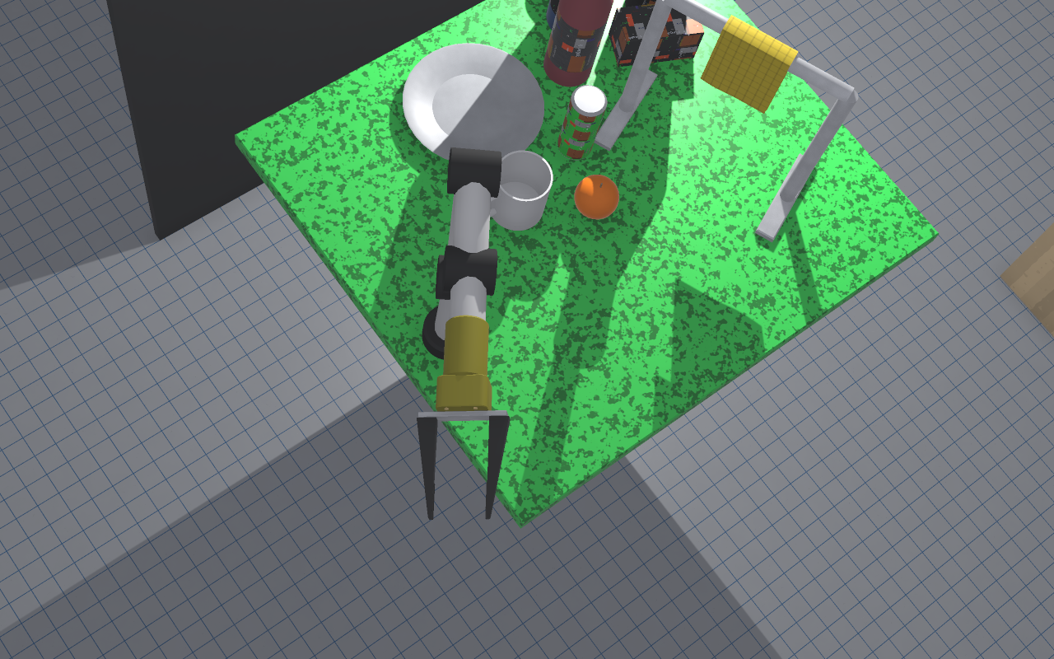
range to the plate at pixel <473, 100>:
2.23 m
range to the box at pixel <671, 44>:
2.27 m
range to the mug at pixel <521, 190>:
2.18 m
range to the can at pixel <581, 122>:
2.12 m
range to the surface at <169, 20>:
2.45 m
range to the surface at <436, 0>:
2.98 m
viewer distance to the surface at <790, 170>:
2.25 m
